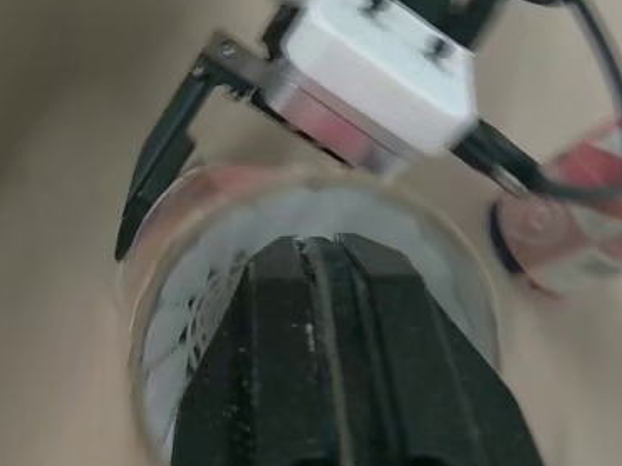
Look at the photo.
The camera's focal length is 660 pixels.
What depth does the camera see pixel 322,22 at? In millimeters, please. 140 mm, roughly.
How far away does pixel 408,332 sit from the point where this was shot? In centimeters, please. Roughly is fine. It's roughly 7 cm from the lens.
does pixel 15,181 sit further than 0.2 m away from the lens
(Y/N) Y
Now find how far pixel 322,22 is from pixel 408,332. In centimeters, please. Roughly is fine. My estimate is 9 cm.
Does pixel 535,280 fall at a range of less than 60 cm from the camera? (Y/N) Y
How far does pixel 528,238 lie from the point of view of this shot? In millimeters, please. Approximately 310 mm.
